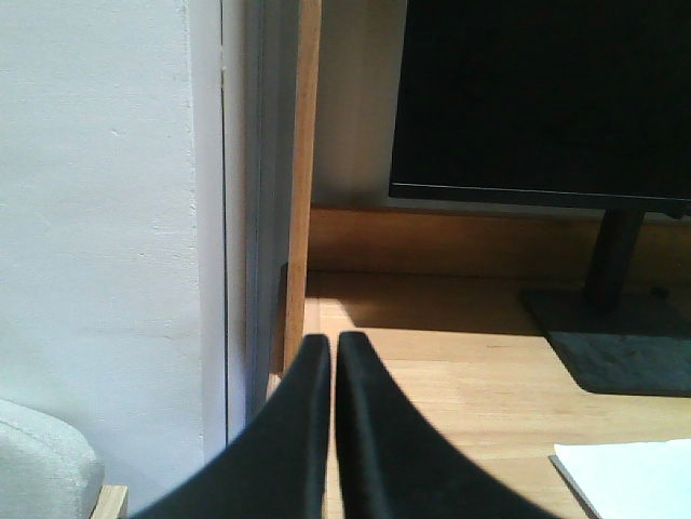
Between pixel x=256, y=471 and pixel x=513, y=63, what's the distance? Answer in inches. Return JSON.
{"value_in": 16.1}

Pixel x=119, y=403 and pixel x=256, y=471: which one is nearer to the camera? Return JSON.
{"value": "pixel x=256, y=471"}

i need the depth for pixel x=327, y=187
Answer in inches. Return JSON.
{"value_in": 26.3}

